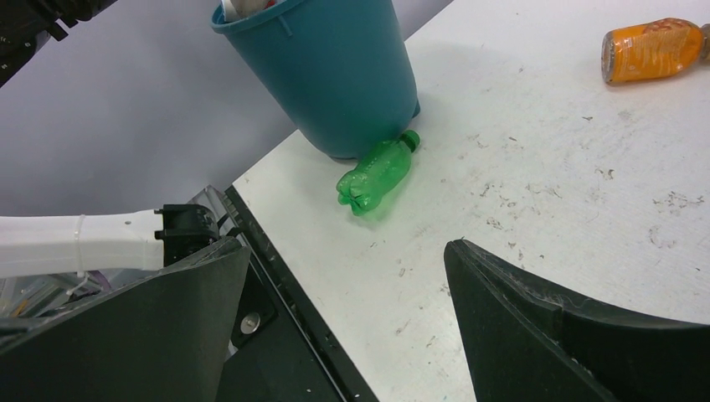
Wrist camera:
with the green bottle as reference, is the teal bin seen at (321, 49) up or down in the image Up
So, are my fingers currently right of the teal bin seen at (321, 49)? Yes
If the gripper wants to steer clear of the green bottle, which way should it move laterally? Left
